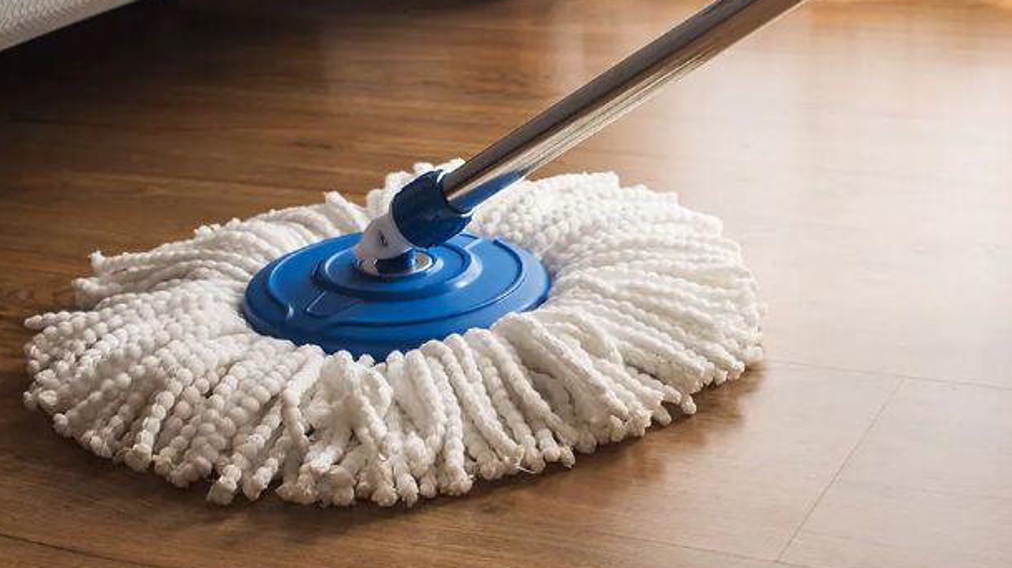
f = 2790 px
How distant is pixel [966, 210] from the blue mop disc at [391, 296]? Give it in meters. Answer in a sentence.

Measured point to point, the blue mop disc at [391, 296] and pixel [966, 210] are 0.43 m apart.

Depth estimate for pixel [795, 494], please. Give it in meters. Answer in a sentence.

The distance from the camera to pixel [795, 494] is 1.44 m.

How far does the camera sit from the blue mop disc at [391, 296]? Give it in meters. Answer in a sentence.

In this image, the depth of the blue mop disc at [391, 296] is roughly 1.57 m.

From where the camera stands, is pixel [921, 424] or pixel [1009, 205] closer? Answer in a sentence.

Between pixel [1009, 205] and pixel [921, 424], the nearer to the camera turns out to be pixel [921, 424].

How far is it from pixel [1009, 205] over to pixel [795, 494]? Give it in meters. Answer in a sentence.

Pixel [1009, 205] and pixel [795, 494] sit about 0.44 m from each other.

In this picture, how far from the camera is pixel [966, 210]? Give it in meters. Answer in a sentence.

The estimated depth of pixel [966, 210] from the camera is 1.81 m.

